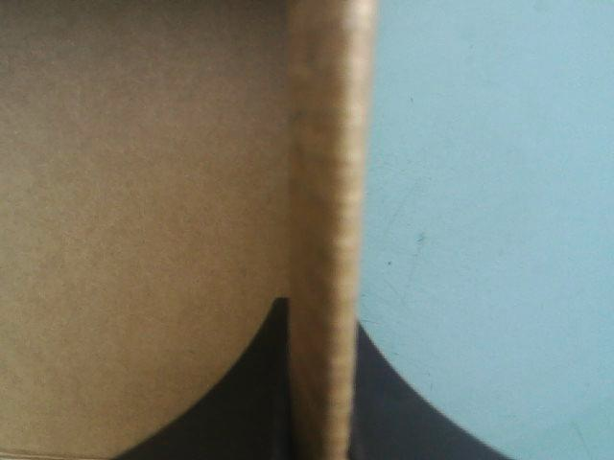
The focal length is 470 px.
[request] What's the distance from my viewpoint to the spot at pixel <287, 362>? Measure in m. Number only.
[reply] 0.089
[request] The spot at pixel <518, 375> or the spot at pixel <457, 432>, farther from camera?
[reply] spot at pixel <518, 375>
[request] closer one? the spot at pixel <401, 289> / the spot at pixel <543, 55>
[reply] spot at pixel <401, 289>
